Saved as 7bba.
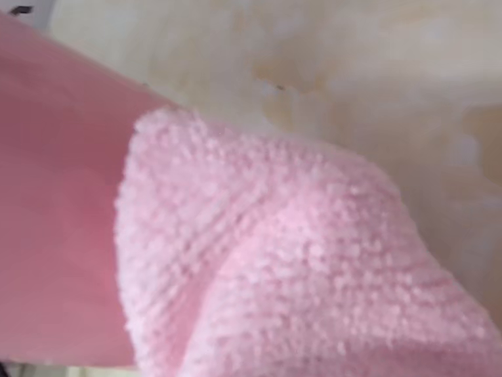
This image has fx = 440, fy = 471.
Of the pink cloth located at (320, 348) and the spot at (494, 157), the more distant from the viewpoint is the spot at (494, 157).
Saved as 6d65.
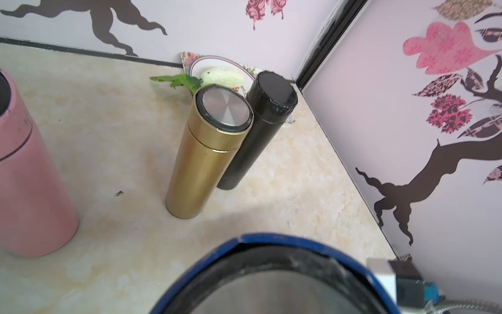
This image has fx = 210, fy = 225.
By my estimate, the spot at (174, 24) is fifty-one centimetres from the camera.
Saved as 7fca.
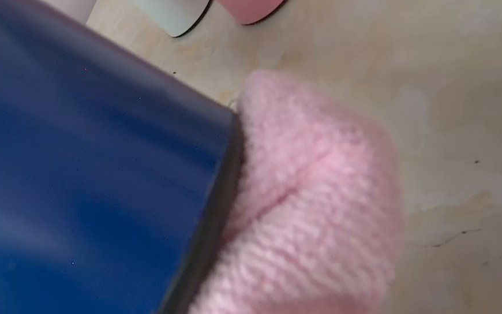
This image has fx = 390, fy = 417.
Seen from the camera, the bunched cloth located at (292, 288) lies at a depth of six centimetres.
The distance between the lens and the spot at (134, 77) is seven centimetres.
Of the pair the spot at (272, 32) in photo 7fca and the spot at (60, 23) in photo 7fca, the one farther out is the spot at (272, 32) in photo 7fca.
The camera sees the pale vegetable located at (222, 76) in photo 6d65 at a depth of fifty-two centimetres.
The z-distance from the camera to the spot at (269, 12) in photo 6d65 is fifty-eight centimetres.
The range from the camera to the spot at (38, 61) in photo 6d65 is forty centimetres.
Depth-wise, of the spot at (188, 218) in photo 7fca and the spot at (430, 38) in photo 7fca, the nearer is the spot at (188, 218) in photo 7fca.
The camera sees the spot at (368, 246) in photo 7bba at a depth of six centimetres.
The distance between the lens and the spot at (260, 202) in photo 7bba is six centimetres.
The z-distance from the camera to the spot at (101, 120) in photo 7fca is six centimetres.
